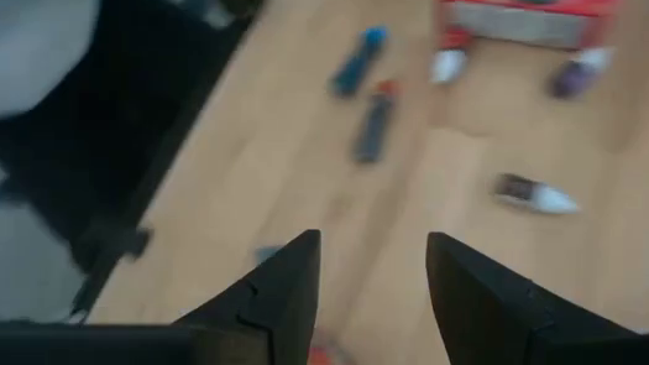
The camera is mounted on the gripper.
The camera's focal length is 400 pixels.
Operator: depth of the surface at (271, 335)
A) 61 millimetres
B) 106 millimetres
C) 35 millimetres
Robot: A)
Operator: depth of the surface at (195, 184)
A) 588 millimetres
B) 1664 millimetres
C) 350 millimetres
D) 989 millimetres
Robot: C)
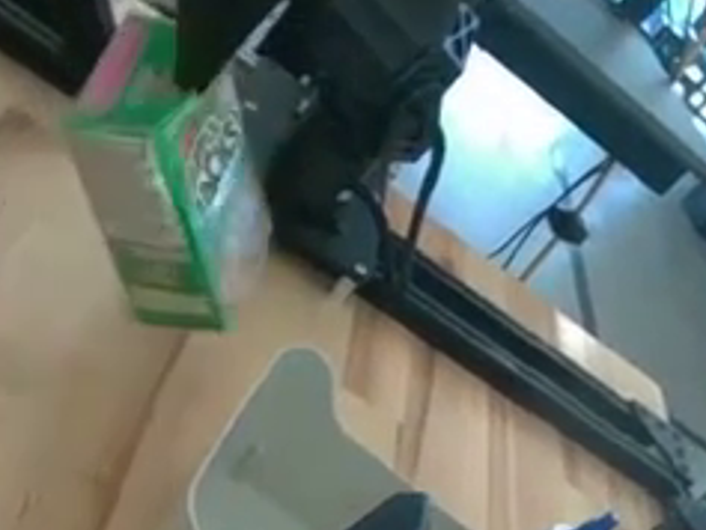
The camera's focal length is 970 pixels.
Operator: depth of the surface at (183, 37)
A) 733 millimetres
B) 392 millimetres
Robot: B)
Operator: depth of the surface at (245, 424)
A) 93 millimetres
B) 196 millimetres
C) 414 millimetres
D) 44 millimetres
Robot: C)
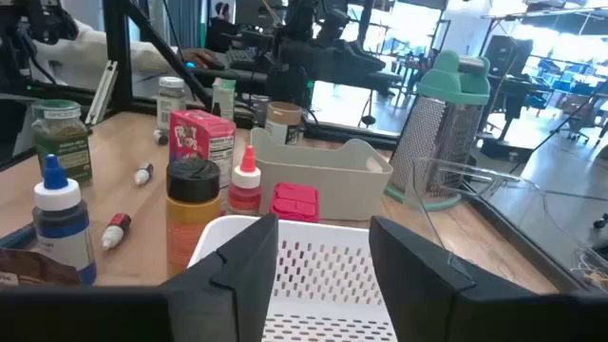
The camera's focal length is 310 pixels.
Operator: depth of the surface at (431, 224)
A) 113 millimetres
B) 230 millimetres
C) 469 millimetres
Robot: C)
Operator: depth of the surface at (596, 162)
A) 2832 millimetres
B) 4180 millimetres
C) 6169 millimetres
D) 9104 millimetres
Robot: B)
